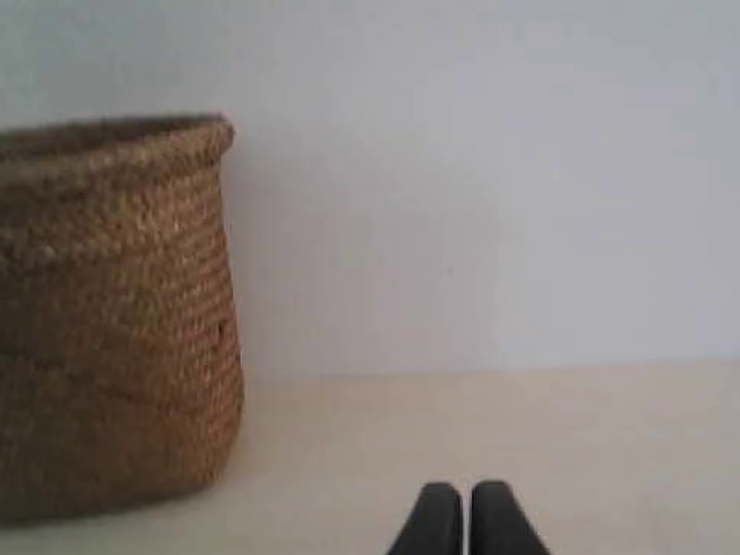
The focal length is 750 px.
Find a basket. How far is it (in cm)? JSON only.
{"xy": [116, 376], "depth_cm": 47.9}
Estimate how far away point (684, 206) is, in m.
0.64
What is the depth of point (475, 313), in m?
0.68
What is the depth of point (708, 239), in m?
0.65
